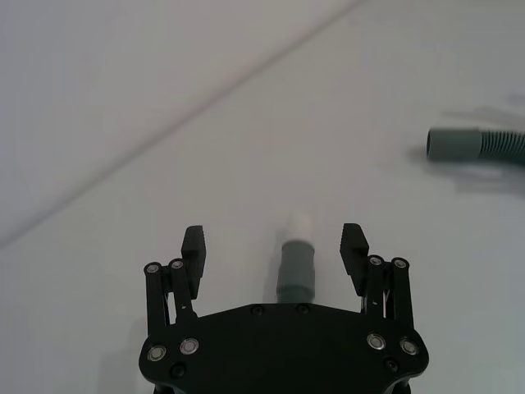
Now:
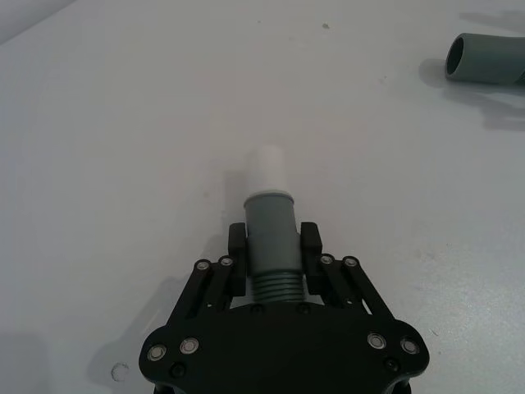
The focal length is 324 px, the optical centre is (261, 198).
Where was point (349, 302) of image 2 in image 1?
on the gripper
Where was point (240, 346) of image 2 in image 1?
on the gripper
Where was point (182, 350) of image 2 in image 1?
on the gripper
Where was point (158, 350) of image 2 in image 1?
on the gripper
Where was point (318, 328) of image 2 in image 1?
on the gripper
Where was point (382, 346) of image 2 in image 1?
on the gripper
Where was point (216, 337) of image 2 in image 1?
on the gripper
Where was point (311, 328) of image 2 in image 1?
on the gripper
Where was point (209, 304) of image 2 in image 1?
on the gripper
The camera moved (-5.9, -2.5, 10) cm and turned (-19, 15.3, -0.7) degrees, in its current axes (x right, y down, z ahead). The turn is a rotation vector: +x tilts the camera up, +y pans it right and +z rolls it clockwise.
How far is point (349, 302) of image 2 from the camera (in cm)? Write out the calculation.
In image 1: it moves with the camera, so can't triangulate
Estimated depth ≈ 12.5 cm
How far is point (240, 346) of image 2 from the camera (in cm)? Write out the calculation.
In image 1: it moves with the camera, so can't triangulate
Estimated depth ≈ 9.6 cm
